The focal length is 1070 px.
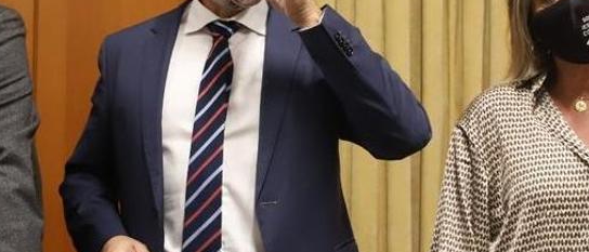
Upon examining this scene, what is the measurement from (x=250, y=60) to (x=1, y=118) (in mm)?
526

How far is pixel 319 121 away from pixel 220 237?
0.31m

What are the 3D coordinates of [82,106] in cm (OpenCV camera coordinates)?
(-69, -6, 343)

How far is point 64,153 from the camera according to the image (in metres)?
3.42

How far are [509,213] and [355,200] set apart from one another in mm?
1392

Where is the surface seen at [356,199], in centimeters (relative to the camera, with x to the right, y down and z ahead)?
(19, 23, 329)

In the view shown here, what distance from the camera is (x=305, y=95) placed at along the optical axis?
215cm

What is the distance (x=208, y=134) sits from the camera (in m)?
2.13

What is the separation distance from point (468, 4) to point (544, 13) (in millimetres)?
1370

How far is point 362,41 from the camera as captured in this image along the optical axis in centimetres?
204

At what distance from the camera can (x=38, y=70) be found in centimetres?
344

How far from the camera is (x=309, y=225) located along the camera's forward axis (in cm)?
206

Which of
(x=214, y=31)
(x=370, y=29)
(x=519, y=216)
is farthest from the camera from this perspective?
(x=370, y=29)

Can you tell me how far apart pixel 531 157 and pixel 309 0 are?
49 centimetres

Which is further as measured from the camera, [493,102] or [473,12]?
[473,12]

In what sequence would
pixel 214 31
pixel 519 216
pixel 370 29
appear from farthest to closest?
pixel 370 29 > pixel 214 31 > pixel 519 216

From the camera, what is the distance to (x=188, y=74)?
2213mm

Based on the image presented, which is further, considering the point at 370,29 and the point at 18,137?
the point at 370,29

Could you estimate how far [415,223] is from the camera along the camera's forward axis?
3.34 metres

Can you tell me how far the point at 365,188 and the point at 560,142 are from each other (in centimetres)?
141

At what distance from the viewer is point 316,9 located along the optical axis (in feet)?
6.72

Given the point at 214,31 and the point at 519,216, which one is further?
the point at 214,31

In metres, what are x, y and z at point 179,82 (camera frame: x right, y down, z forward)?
(-0.24, -0.09, 2.20)
